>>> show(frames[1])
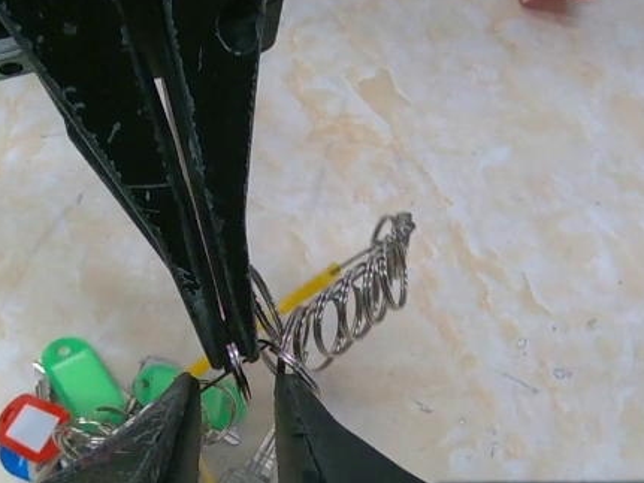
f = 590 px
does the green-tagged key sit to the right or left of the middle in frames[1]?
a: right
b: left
b
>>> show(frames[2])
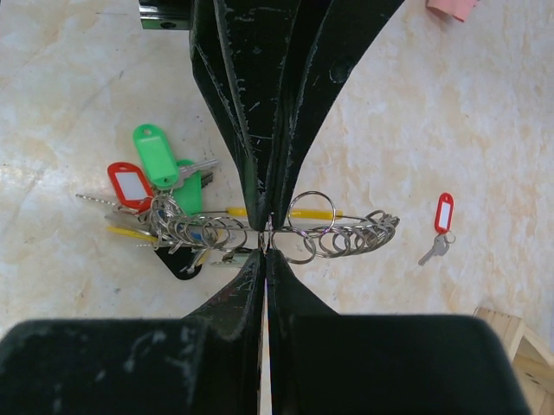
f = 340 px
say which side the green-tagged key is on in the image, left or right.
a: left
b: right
a
